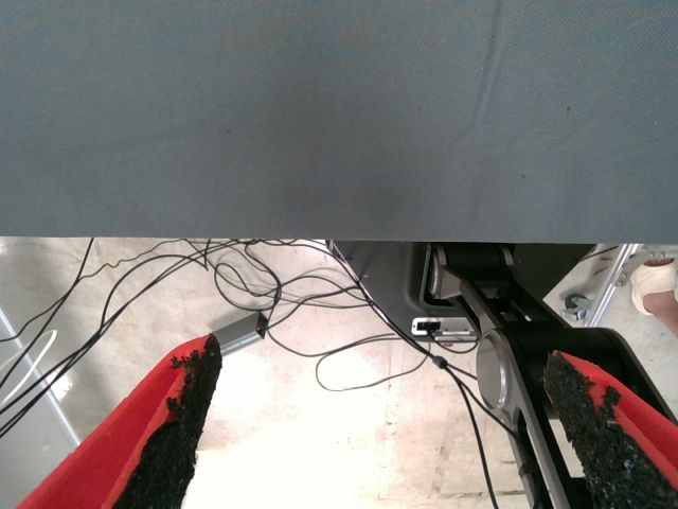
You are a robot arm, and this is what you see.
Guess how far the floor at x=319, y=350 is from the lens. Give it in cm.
145.4 centimeters

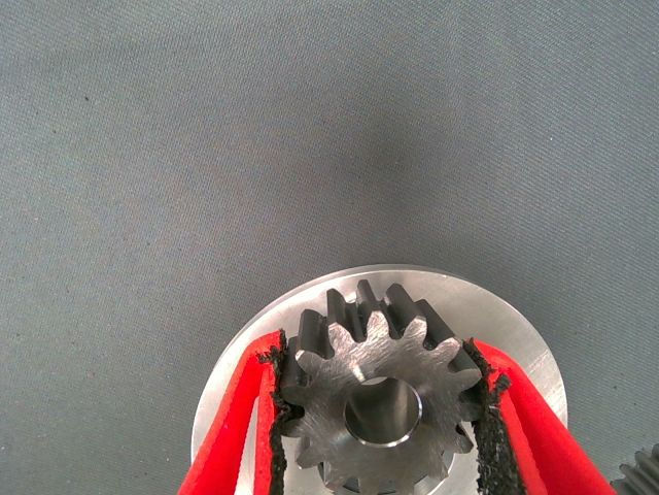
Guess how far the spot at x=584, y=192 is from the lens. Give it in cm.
13.2 centimeters

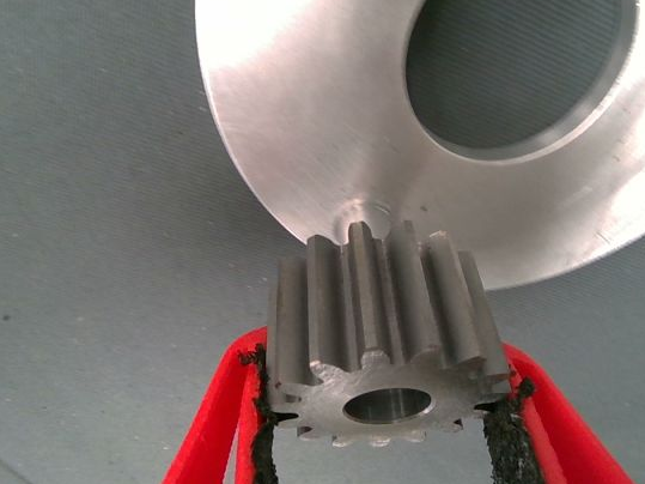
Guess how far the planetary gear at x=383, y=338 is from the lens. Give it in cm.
6.8 centimeters

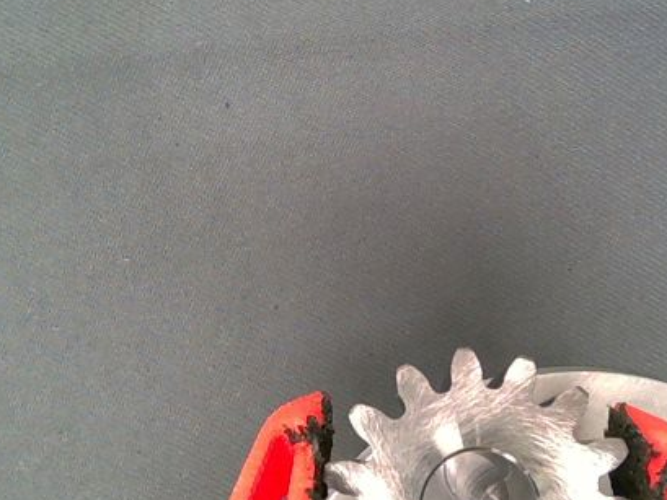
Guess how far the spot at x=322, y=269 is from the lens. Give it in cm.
14.0 centimeters

